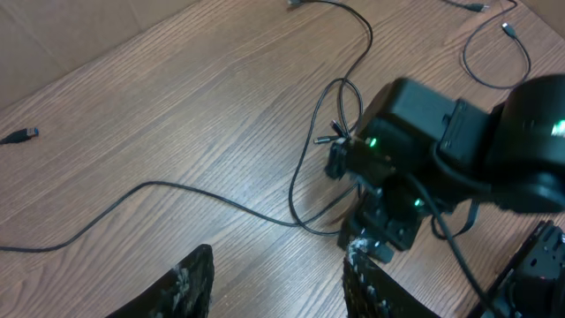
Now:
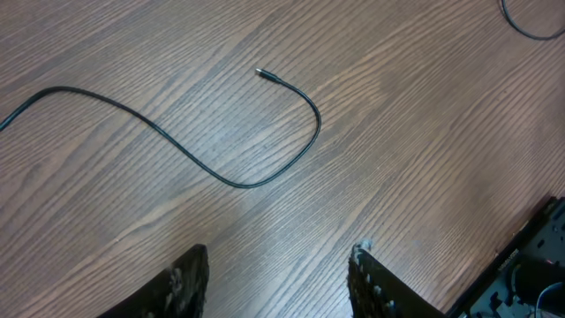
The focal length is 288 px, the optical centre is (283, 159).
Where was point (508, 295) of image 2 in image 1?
[509, 311]
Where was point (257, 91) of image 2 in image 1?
[275, 149]
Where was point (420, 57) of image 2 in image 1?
hidden
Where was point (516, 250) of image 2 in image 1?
[512, 269]
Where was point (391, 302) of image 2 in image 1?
on the gripper
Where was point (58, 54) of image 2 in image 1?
[134, 133]
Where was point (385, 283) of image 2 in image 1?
on the gripper
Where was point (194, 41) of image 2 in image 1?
[227, 117]
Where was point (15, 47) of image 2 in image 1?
[107, 131]
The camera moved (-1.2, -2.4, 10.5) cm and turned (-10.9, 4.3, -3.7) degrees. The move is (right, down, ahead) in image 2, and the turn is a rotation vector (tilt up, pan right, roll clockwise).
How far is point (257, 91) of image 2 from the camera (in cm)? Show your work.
Match in image 1: (275, 149)
Lens distortion: small
With the camera's turn undone = (275, 149) rotated by (10.9, -4.3, 3.7) degrees = (255, 92)
Parallax in x = 255 − 257 = -2 px, too small to triangulate
Estimated depth ≈ 38.0 cm
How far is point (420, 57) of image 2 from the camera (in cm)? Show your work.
Match in image 1: hidden, so can't triangulate
Estimated depth ≈ 43.6 cm
